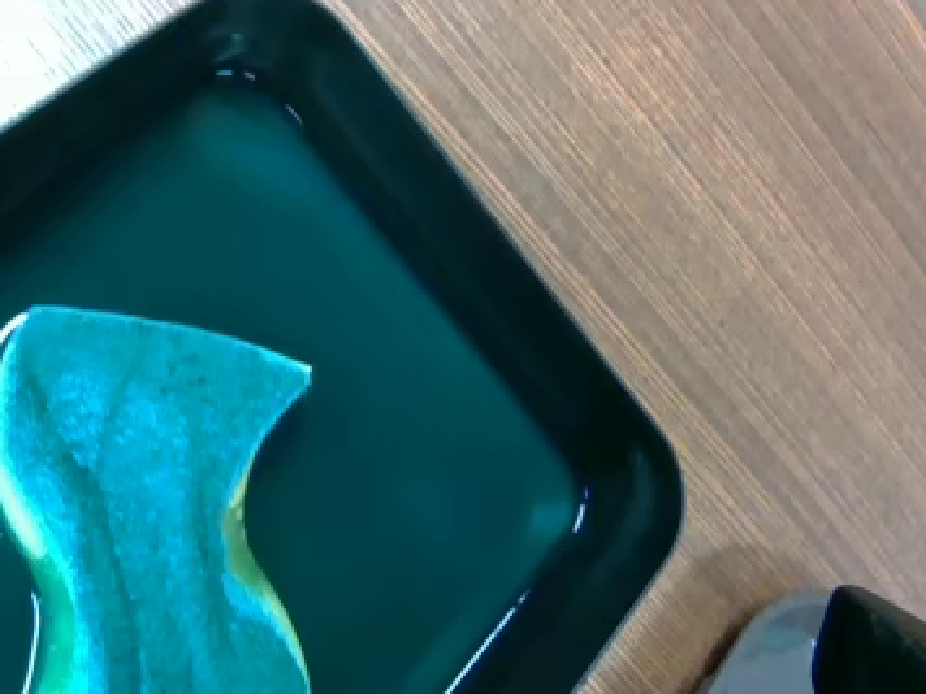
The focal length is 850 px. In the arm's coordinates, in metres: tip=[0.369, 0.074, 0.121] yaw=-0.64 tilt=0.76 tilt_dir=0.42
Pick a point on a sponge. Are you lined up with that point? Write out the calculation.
Sponge: pixel (139, 404)
Spot straight below the gripper: (205, 568)
Offset right in the picture ≈ -0.015 m
Offset up in the picture ≈ 0.035 m
Picture right, in the arm's axes = (cos(yaw), sin(yaw)) = (cos(-0.64), sin(-0.64)) = (0.802, -0.597)
Picture up, in the arm's axes = (-sin(yaw), cos(yaw)) = (0.597, 0.802)
Move = offset right × picture right + offset up × picture up = -0.015 × (0.802, -0.597) + 0.035 × (0.597, 0.802) = (0.009, 0.037) m
Goal = tip + move = (0.369, 0.074) + (0.009, 0.037) = (0.378, 0.111) m
Distance to move = √(0.009² + 0.037²) = 0.038 m
Lined up (within 0.02 m)? 0.038 ≥ 0.02, so no
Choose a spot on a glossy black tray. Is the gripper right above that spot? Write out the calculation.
Glossy black tray: pixel (224, 193)
Spot straight below the gripper: (205, 568)
Offset right in the picture ≈ 0.009 m
Offset up in the picture ≈ 0.097 m
Picture right, in the arm's axes = (cos(yaw), sin(yaw)) = (cos(-0.64), sin(-0.64)) = (0.802, -0.597)
Picture up, in the arm's axes = (-sin(yaw), cos(yaw)) = (0.597, 0.802)
Move = offset right × picture right + offset up × picture up = 0.009 × (0.802, -0.597) + 0.097 × (0.597, 0.802) = (0.065, 0.072) m
Goal = tip + move = (0.369, 0.074) + (0.065, 0.072) = (0.434, 0.146) m
Distance to move = √(0.065² + 0.072²) = 0.097 m
Lined up (within 0.02 m)? 0.097 ≥ 0.02, so no
